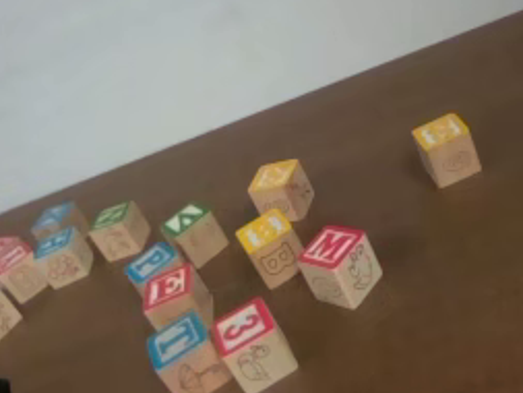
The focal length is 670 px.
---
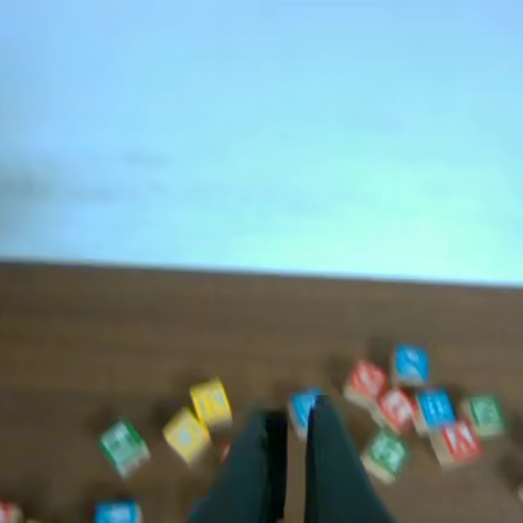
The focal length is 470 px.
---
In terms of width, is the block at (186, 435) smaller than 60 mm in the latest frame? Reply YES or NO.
YES.
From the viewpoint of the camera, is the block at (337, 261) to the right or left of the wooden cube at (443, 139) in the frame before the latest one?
Left.
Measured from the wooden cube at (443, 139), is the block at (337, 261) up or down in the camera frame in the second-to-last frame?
Down.
